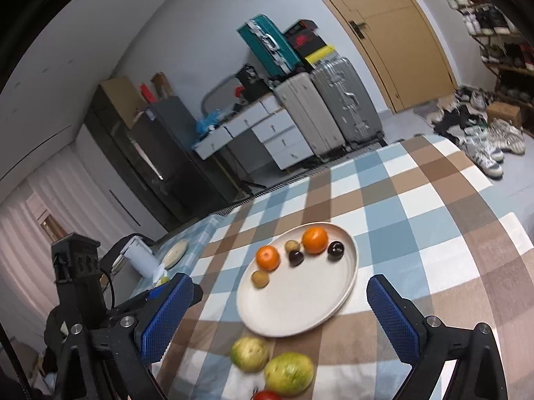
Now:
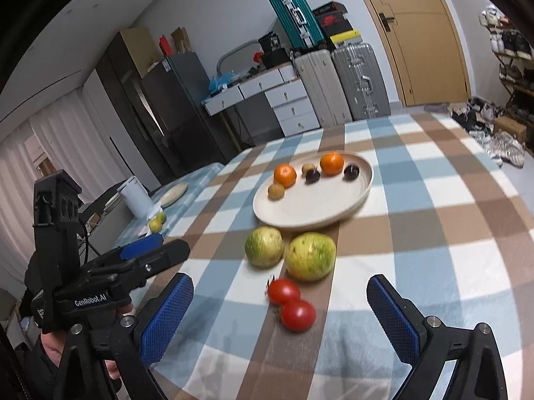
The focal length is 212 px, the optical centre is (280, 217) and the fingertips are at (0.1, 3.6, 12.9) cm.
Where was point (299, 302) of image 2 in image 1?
out of view
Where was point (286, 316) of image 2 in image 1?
out of view
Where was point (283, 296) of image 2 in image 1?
out of view
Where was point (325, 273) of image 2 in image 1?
[303, 389]
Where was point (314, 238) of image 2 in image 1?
[288, 363]
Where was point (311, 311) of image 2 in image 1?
out of view
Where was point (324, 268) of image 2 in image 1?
[300, 388]
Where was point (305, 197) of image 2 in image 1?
[290, 285]
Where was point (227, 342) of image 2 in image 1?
out of view
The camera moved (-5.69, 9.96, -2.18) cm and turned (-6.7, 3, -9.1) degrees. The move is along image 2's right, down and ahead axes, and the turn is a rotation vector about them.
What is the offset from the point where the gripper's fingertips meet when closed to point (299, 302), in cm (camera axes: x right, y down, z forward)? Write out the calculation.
Match in image 1: out of view, so can't triangulate
Depth ~ 18.1 cm
Right of the camera ~ 1.7 cm
Down from the camera ~ 7.7 cm
Offset = (right, down, depth) - fingertips = (1.7, 7.7, 18.1) - (0.1, 3.6, 12.9) = (1.6, 4.1, 5.2) cm
Between the fingers? no
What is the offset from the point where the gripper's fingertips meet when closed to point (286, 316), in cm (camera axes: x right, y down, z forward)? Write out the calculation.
Match in image 1: out of view, so can't triangulate
Depth ~ 17.4 cm
Right of the camera ~ 0.6 cm
Down from the camera ~ 8.8 cm
Offset = (right, down, depth) - fingertips = (0.6, 8.8, 17.4) - (0.1, 3.6, 12.9) = (0.5, 5.2, 4.5) cm
Between the fingers? no
